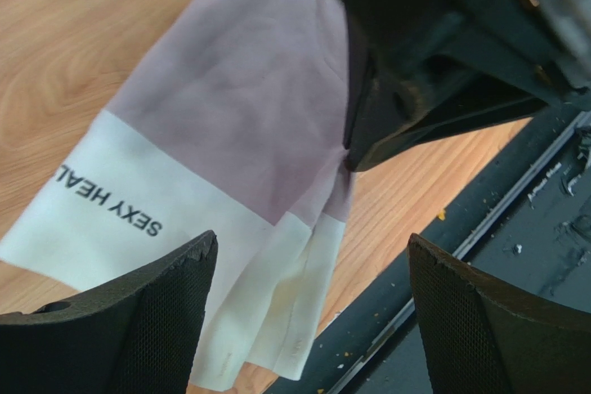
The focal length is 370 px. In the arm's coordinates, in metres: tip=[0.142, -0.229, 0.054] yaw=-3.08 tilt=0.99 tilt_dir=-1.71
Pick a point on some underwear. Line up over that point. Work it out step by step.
Underwear: at (234, 90)
Going straight down, the gripper lands at: (300, 240)
Gap right in the picture ≈ -0.028 m
Gap up in the picture ≈ 0.077 m
Picture right, in the arm's axes = (cos(yaw), sin(yaw)) = (cos(-3.08), sin(-3.08)) = (-0.998, -0.062)
Picture up, in the arm's axes = (-sin(yaw), cos(yaw)) = (0.062, -0.998)
Move = gap right · picture right + gap up · picture up = -0.028 · (-0.998, -0.062) + 0.077 · (0.062, -0.998) = (0.033, -0.075) m
Goal = tip + move = (0.142, -0.229) + (0.033, -0.075) = (0.175, -0.304) m
Length of the move = √(0.033² + (-0.075)²) = 0.082 m
Lined up to begin with (within 0.02 m)? 0.082 ≥ 0.02, so no
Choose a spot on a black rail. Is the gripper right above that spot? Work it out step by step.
Black rail: at (539, 200)
Going straight down, the gripper lands at: (300, 240)
Gap right in the picture ≈ 0.181 m
Gap up in the picture ≈ 0.027 m
Picture right, in the arm's axes = (cos(yaw), sin(yaw)) = (cos(-3.08), sin(-3.08)) = (-0.998, -0.062)
Picture up, in the arm's axes = (-sin(yaw), cos(yaw)) = (0.062, -0.998)
Move = gap right · picture right + gap up · picture up = 0.181 · (-0.998, -0.062) + 0.027 · (0.062, -0.998) = (-0.179, -0.038) m
Goal = tip + move = (0.142, -0.229) + (-0.179, -0.038) = (-0.037, -0.267) m
Length of the move = √((-0.179)² + (-0.038)²) = 0.183 m
Lined up (within 0.02 m)? 0.183 ≥ 0.02, so no
